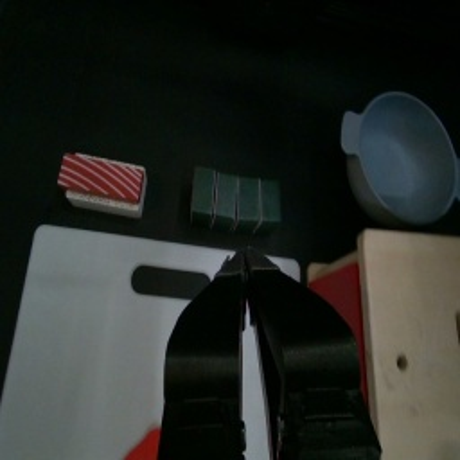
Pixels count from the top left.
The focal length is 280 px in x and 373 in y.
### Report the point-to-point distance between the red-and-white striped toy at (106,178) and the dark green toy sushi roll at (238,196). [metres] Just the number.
0.126

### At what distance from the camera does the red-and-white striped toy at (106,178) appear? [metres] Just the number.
0.265

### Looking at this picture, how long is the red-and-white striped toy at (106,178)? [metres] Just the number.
0.080

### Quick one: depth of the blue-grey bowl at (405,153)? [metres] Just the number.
0.340

